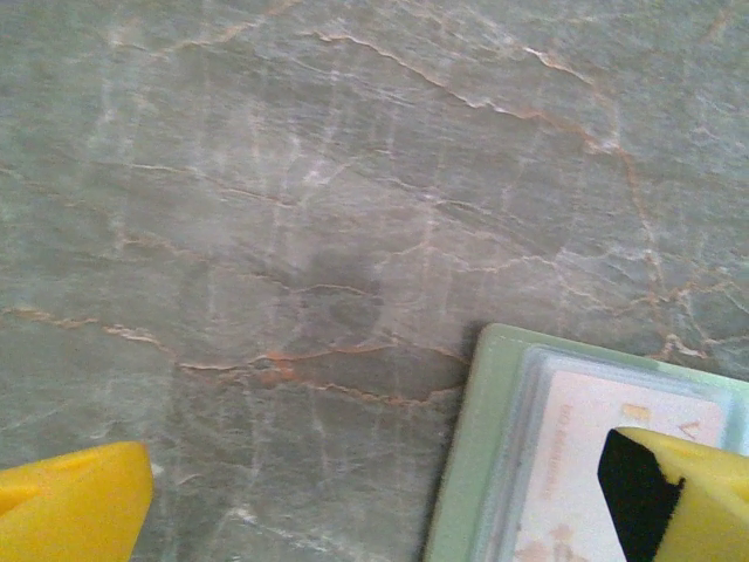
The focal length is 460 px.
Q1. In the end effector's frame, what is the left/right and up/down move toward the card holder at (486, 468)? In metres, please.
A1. It's 0.03 metres right and 0.04 metres down.

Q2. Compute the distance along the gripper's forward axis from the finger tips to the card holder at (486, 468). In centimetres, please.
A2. 3 centimetres.

